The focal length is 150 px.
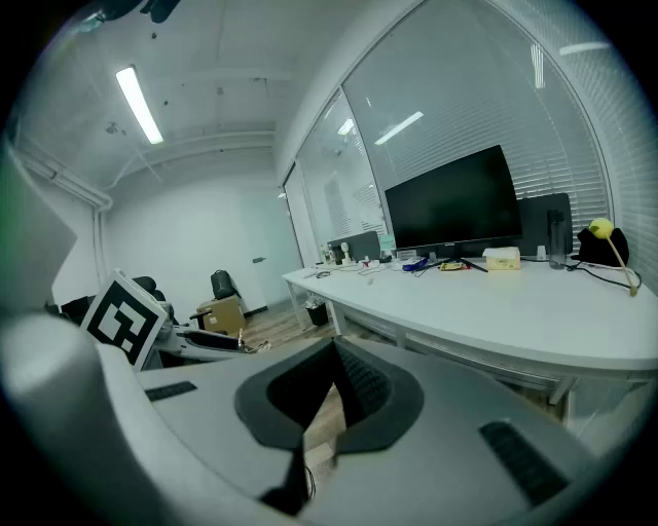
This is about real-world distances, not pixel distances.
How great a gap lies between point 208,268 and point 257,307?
3.766 feet

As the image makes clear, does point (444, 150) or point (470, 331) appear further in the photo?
point (444, 150)

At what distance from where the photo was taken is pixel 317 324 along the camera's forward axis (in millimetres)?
1957

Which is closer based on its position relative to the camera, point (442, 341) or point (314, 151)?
point (442, 341)

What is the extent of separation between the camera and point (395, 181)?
90.3 cm

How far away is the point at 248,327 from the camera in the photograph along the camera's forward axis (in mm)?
2274

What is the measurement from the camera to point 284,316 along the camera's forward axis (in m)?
2.444

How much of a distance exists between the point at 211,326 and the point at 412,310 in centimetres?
289.3

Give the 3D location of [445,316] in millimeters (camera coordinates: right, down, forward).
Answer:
(272, 132, 312)

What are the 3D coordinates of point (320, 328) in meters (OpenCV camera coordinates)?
(-0.146, 0.841, 1.881)

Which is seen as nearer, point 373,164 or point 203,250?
point 373,164

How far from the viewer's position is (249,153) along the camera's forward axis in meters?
2.570

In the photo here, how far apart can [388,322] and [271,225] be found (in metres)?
2.803

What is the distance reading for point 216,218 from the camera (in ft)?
7.840

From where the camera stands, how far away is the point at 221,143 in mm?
2226

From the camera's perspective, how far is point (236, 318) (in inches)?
88.29

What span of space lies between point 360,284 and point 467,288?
468 millimetres

